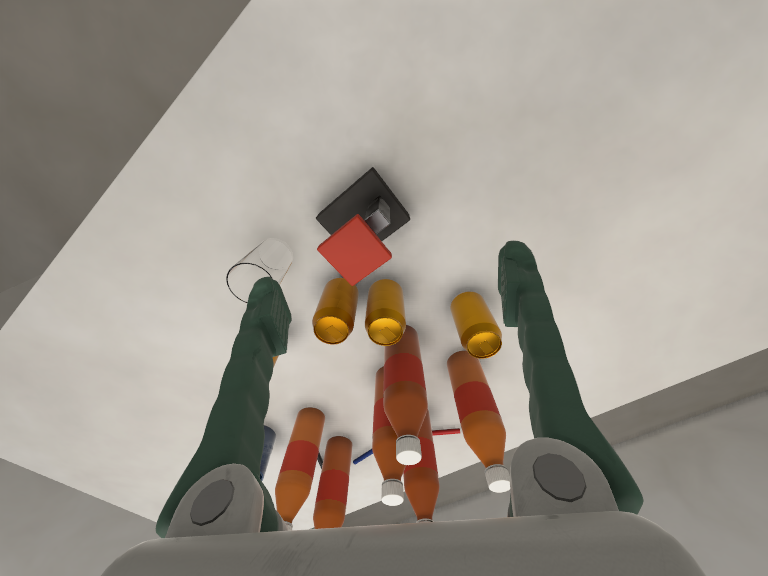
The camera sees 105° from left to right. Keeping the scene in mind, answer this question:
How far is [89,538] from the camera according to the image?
1.50m

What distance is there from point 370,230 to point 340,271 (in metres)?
0.06

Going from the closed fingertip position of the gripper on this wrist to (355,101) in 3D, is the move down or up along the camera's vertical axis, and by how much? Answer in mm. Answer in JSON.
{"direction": "up", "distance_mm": 241}

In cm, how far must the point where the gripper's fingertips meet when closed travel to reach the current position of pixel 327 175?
31.6

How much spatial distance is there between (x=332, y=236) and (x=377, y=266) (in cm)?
5.9

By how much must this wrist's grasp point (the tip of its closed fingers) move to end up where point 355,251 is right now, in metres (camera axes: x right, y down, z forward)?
(-0.034, -0.037, 0.147)

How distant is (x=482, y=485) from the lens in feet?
7.16

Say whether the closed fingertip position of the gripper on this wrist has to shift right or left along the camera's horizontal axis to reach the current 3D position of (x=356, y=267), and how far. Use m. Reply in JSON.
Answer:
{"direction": "left", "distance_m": 0.034}

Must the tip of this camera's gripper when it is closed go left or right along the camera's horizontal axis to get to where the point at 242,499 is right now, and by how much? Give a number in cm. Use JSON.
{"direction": "left", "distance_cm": 3.5}

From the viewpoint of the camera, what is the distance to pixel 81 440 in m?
0.76

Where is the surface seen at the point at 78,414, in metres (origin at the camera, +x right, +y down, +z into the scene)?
(-0.732, 0.303, 0.710)

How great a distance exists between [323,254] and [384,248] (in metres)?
0.07

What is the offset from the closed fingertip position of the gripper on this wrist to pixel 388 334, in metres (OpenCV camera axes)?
(0.004, 0.071, 0.255)

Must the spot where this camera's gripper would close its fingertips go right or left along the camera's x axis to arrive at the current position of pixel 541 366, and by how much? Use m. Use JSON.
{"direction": "right", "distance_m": 0.045}

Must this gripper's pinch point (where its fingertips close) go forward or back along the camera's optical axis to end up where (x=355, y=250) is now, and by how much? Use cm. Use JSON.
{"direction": "forward", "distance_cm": 14.7}

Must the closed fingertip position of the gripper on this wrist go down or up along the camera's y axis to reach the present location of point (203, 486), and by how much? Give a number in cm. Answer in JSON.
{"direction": "down", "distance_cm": 5.1}

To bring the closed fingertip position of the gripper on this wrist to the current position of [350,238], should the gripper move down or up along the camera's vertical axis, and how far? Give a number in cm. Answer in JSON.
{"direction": "up", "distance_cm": 5.0}

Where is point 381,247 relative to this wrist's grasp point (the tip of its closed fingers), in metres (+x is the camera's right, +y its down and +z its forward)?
(-0.005, -0.041, 0.145)

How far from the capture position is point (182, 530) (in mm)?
64

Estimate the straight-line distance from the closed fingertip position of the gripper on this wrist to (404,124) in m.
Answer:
0.31
